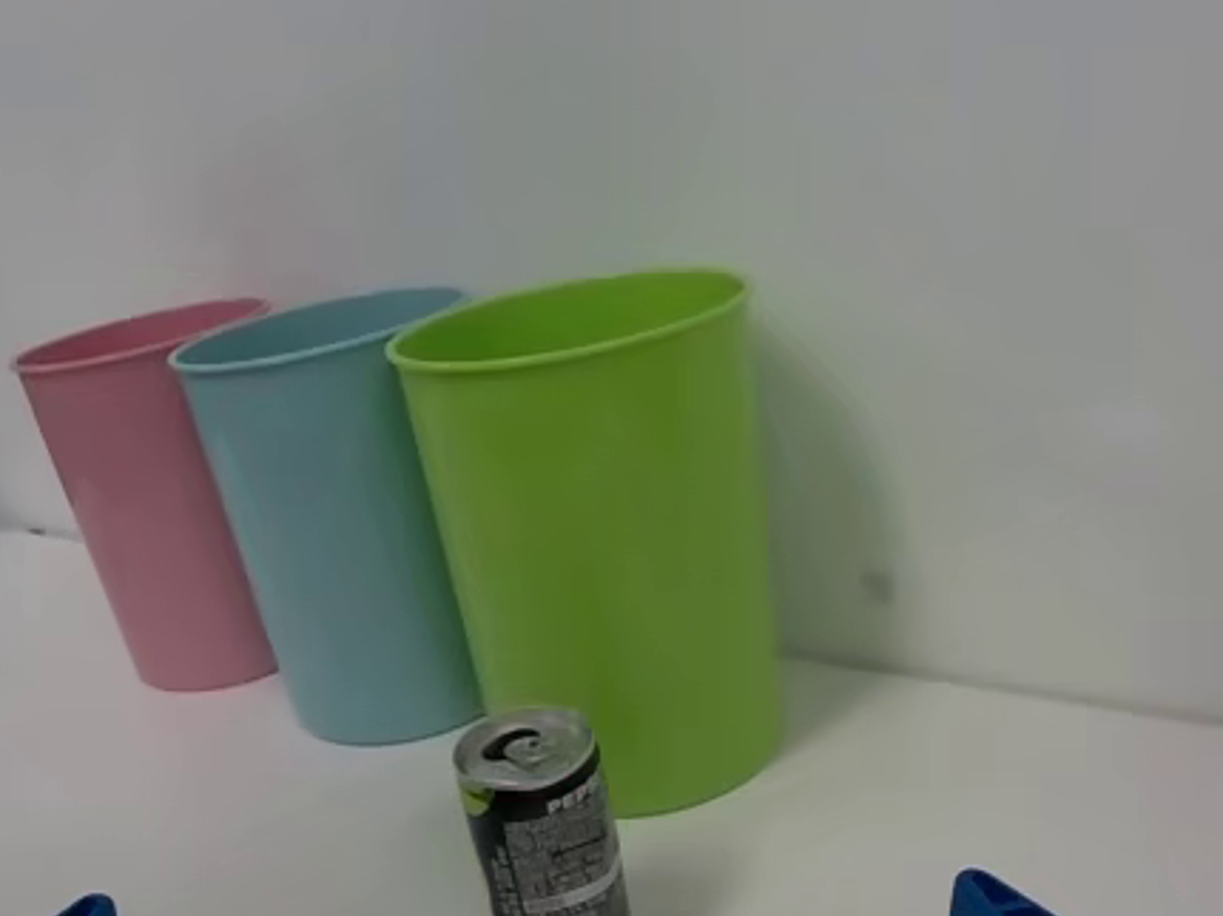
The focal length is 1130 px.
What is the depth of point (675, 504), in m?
0.466
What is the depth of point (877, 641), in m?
0.600
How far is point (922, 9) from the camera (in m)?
0.452
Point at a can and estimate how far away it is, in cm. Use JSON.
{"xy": [544, 857], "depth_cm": 39.3}
